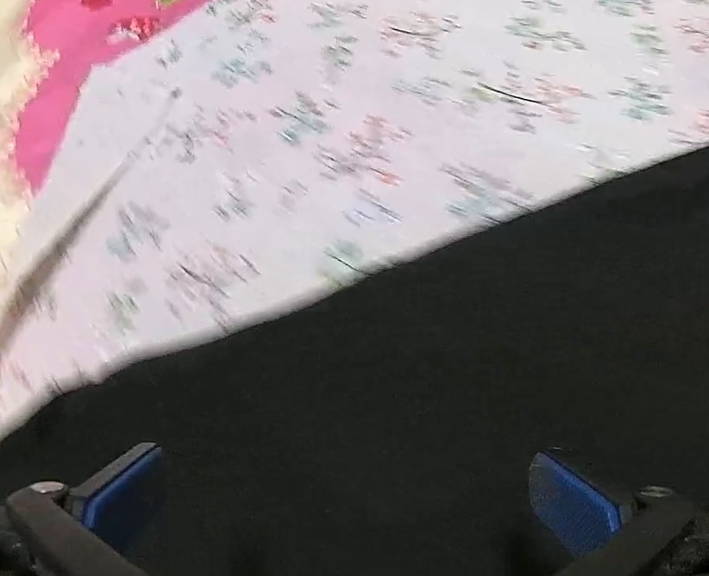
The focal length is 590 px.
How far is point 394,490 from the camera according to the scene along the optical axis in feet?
0.680

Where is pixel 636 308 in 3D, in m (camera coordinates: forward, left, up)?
(0.232, -0.123, -0.008)

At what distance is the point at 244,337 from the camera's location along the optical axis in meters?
0.251

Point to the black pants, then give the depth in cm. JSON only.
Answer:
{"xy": [420, 352], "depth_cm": 23.7}

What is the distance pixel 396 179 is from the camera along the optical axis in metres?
0.304

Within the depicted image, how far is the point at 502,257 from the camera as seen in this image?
25.2cm

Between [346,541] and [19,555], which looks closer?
[19,555]

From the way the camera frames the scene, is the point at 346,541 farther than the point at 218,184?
No

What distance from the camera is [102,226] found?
0.330 meters

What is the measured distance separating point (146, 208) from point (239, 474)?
0.595 feet

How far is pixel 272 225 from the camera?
11.98 inches

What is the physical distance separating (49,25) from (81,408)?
1.432 ft

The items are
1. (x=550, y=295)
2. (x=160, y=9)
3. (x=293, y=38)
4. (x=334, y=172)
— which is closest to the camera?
(x=550, y=295)

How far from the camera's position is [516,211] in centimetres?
28.0

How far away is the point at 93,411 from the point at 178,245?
108 millimetres

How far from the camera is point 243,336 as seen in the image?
9.88 inches

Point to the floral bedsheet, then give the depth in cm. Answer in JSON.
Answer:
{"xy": [498, 31], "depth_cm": 34.7}

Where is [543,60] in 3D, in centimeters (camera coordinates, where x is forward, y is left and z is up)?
(32.9, -11.8, 14.3)

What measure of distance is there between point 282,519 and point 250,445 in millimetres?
34
